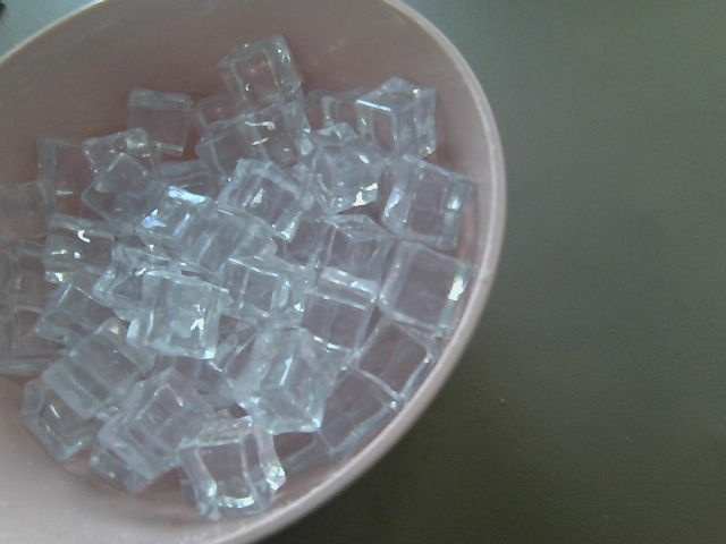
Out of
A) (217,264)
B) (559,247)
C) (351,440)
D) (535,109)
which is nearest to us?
(351,440)

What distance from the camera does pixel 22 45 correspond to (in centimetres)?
20.8

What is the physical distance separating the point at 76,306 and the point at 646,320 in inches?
8.89

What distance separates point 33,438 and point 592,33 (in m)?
0.319

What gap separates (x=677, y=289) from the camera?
219 mm

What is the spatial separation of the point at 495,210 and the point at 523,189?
0.102 m

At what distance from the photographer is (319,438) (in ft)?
0.561

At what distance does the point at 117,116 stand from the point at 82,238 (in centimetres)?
5.9

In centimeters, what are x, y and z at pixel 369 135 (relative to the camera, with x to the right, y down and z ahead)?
(0.2, -5.3, 20.0)

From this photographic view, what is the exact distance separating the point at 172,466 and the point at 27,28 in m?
0.339

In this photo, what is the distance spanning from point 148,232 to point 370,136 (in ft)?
0.307

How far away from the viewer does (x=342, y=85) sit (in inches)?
8.45

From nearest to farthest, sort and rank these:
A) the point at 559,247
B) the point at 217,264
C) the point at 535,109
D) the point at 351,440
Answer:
the point at 351,440 < the point at 217,264 < the point at 559,247 < the point at 535,109

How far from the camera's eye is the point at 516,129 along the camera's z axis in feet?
0.862

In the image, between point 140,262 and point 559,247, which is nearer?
point 140,262

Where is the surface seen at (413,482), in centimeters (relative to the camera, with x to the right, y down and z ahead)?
(1.9, 8.0, 20.5)

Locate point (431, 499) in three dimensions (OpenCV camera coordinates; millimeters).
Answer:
(26, 86, 201)

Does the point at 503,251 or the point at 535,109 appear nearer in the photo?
the point at 503,251

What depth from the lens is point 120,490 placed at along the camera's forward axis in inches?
7.28

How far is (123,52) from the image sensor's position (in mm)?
223

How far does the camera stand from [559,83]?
10.65 inches

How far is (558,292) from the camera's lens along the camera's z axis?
227mm

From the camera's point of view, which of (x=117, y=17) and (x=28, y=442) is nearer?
(x=28, y=442)
